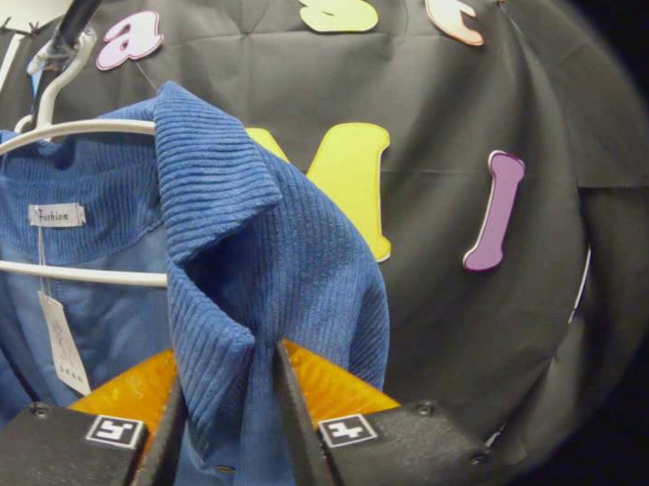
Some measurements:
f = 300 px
Distance, pixel (261, 47) to the jacket at (285, 252)?
64.5 centimeters
How far from the camera would you say the jacket at (285, 252) is?
12.5 centimeters
How far into the scene is pixel (339, 83), counting from the camera?
52.9 centimeters
what depth is pixel (188, 118) at
10.4 centimeters
